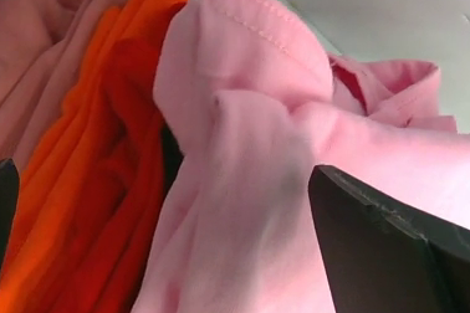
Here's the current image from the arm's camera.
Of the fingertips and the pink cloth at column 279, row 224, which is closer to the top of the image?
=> The fingertips are closer to the top edge than the pink cloth at column 279, row 224.
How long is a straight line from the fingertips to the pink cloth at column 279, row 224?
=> 36 millimeters, roughly.
